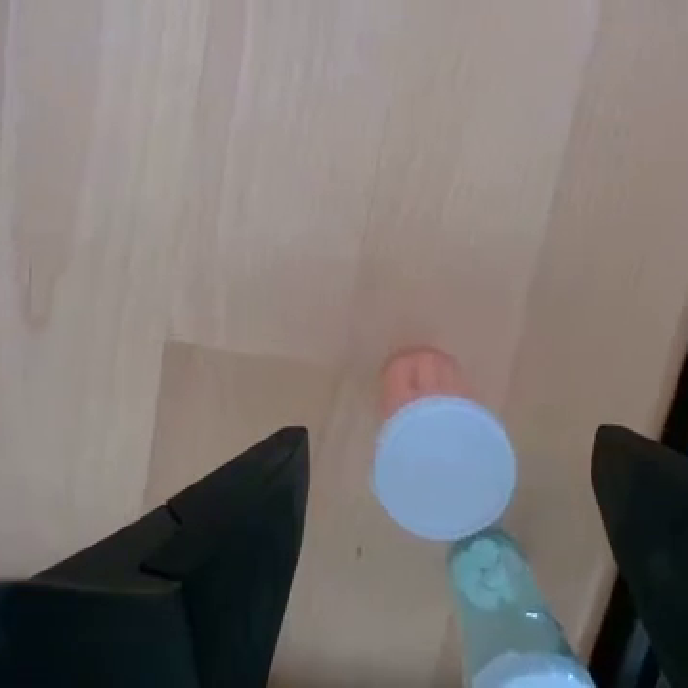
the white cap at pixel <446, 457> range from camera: 11 cm
